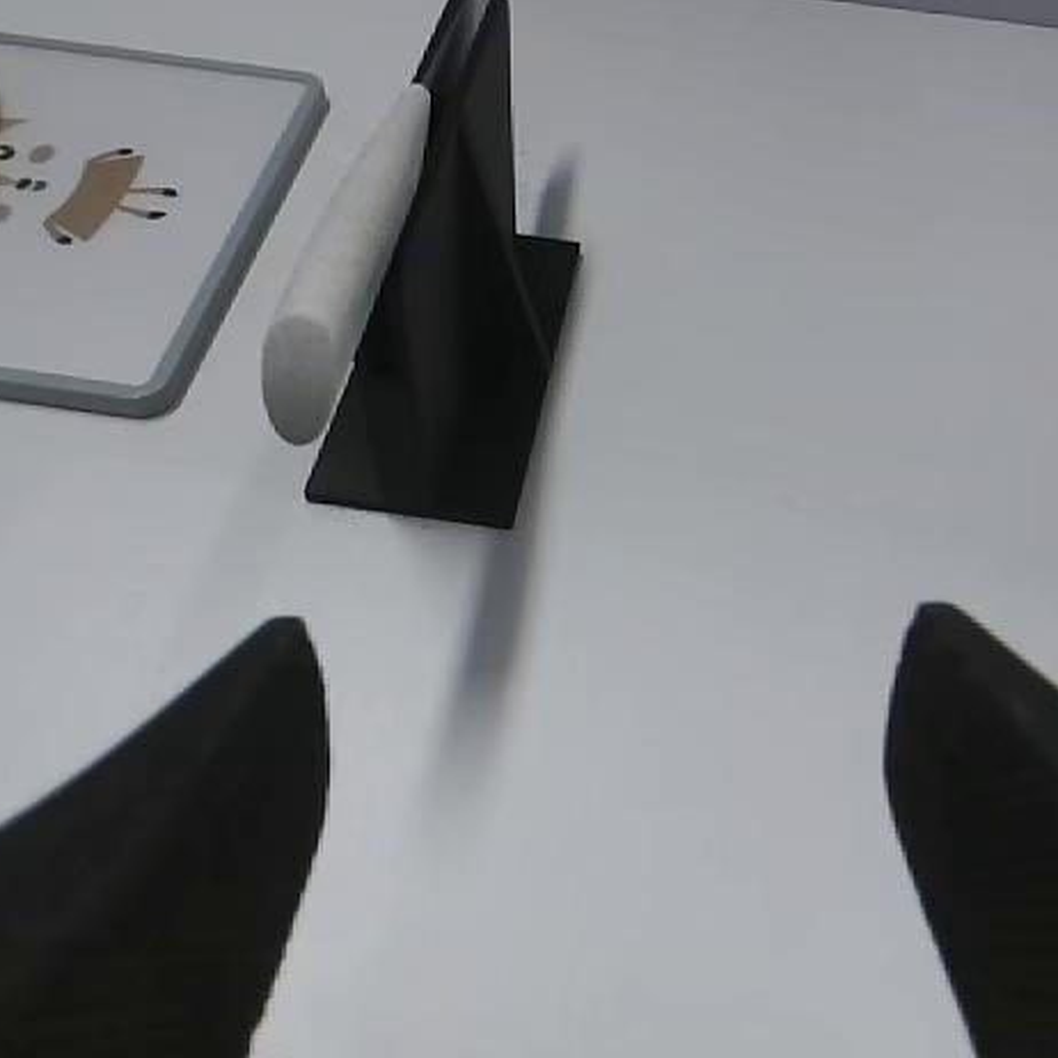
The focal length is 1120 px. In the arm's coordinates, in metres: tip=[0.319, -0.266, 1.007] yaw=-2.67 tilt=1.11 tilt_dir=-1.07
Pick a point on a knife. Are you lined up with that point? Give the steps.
Knife: at (344, 255)
Spot straight below the gripper: below the picture
Gap right in the picture: about -0.071 m
Gap up in the picture: about 0.167 m
Picture right, in the arm's axes = (cos(yaw), sin(yaw)) = (cos(-2.67), sin(-2.67)) = (-0.891, -0.454)
Picture up, in the arm's axes = (-sin(yaw), cos(yaw)) = (0.454, -0.891)
Move = gap right * picture right + gap up * picture up = -0.071 * (-0.891, -0.454) + 0.167 * (0.454, -0.891) = (0.139, -0.117) m
New position = tip + move = (0.319, -0.266) + (0.139, -0.117) = (0.458, -0.383) m
Length of the move = sqrt(0.139^2 + (-0.117)^2) = 0.182 m
Lined up (within 0.02 m)? 0.182 >= 0.02, so no
